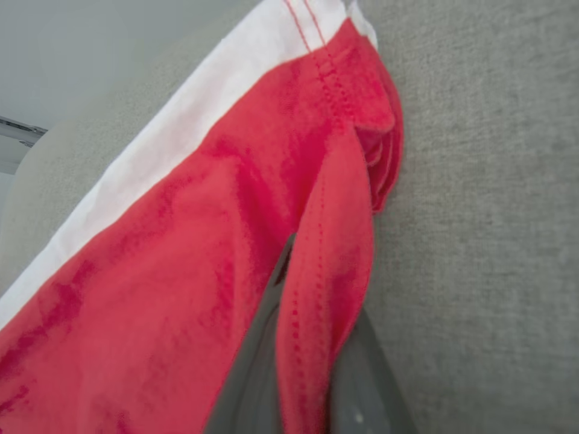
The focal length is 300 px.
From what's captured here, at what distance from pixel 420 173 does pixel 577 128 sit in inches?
1.78

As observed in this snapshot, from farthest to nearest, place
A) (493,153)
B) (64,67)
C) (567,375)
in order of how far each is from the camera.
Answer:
(64,67), (493,153), (567,375)

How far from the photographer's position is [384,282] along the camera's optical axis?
102mm

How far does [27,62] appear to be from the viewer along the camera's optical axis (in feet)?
2.16

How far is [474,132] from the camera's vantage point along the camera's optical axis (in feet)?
0.32

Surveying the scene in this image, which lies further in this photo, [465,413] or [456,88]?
[456,88]

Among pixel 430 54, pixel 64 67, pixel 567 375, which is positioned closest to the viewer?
pixel 567 375

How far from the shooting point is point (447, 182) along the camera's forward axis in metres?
0.10

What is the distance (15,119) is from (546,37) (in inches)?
49.68

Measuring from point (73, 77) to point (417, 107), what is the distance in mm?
868

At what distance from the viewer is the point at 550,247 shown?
0.260ft

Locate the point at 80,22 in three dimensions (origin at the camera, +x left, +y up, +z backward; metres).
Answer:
(0.388, 0.362, -0.543)

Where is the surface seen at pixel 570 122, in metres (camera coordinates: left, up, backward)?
(-0.083, 0.028, -0.083)

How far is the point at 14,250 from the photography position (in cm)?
36.0

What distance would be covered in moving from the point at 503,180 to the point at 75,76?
896 millimetres

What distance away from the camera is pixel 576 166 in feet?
0.26

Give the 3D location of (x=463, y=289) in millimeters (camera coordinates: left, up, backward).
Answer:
(-53, -22, -89)

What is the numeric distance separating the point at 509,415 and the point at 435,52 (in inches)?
4.85

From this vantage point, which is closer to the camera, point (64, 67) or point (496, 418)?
point (496, 418)

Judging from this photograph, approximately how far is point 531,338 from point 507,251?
0.02 meters

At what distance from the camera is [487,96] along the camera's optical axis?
98 millimetres

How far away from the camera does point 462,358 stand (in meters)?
0.09

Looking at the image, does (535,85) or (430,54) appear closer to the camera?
(535,85)
